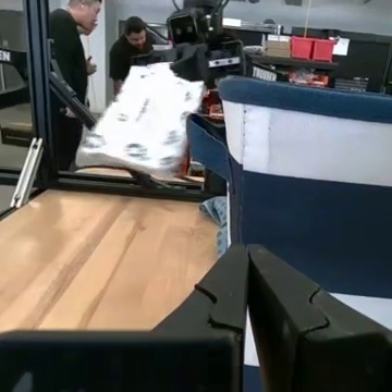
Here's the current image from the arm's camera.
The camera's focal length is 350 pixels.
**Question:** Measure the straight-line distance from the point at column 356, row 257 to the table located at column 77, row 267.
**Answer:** approximately 0.407 m

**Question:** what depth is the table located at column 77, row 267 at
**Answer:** approximately 0.491 m

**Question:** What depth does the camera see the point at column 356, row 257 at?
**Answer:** approximately 0.171 m

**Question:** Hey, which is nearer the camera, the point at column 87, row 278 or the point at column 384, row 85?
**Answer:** the point at column 87, row 278

